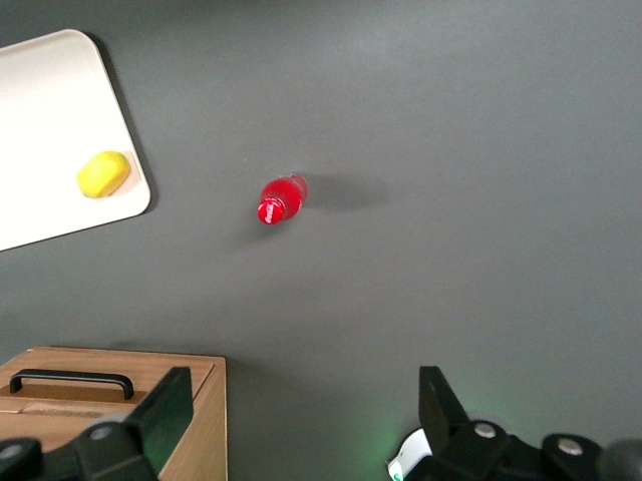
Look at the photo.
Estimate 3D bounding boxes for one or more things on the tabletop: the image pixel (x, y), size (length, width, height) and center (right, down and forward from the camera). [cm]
red bottle: [282, 198]; [4.7, 4.3, 16.6]; [-4.4, -6.0, 50.5] cm

